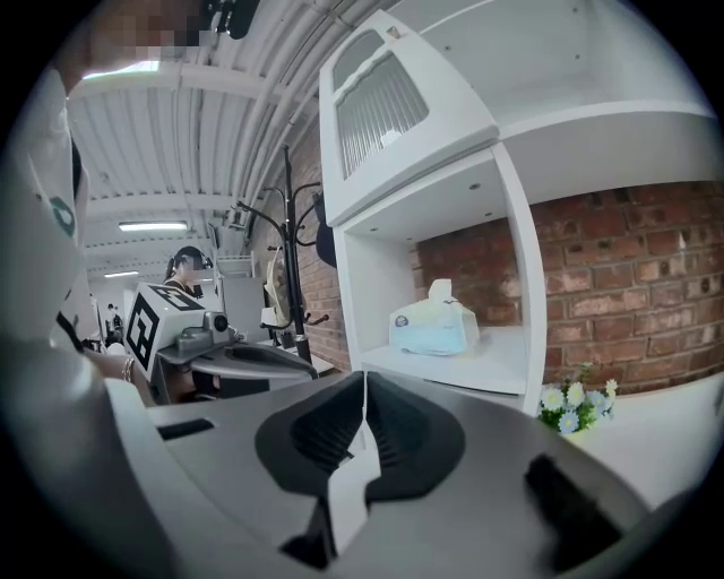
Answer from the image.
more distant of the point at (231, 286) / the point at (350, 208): point at (231, 286)
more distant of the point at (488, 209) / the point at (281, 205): point at (281, 205)
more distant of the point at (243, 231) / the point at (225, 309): point at (243, 231)
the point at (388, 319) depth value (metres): 0.37
